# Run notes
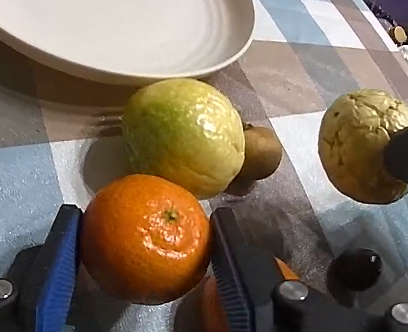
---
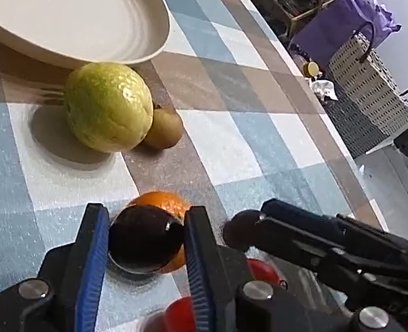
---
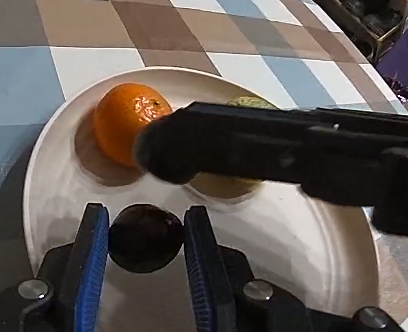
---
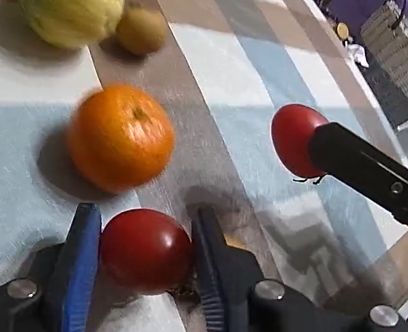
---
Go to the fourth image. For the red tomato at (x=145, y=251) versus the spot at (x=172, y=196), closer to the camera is the red tomato at (x=145, y=251).
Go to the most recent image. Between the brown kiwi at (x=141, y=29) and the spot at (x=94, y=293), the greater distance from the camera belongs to the brown kiwi at (x=141, y=29).
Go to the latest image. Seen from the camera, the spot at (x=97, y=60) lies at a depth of 186mm.
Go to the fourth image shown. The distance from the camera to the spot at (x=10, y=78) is 149mm.
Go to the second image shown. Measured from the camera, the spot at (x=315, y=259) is 205mm away.
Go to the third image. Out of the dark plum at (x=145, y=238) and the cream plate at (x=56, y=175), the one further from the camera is the cream plate.
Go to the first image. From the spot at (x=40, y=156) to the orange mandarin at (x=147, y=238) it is 72mm.
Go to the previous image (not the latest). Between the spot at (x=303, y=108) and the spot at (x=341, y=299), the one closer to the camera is the spot at (x=341, y=299).
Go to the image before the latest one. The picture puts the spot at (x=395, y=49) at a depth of 1402mm.
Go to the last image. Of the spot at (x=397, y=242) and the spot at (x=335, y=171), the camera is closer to the spot at (x=335, y=171).
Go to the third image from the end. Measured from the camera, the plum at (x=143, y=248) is 125mm away.
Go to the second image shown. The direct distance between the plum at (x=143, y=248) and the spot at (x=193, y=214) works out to 21mm.
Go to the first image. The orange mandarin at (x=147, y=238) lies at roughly 109mm from the camera.
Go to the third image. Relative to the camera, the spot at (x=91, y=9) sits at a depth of 278mm.
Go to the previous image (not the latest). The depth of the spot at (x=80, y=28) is 257mm.
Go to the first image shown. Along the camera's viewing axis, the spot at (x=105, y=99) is 182mm out.
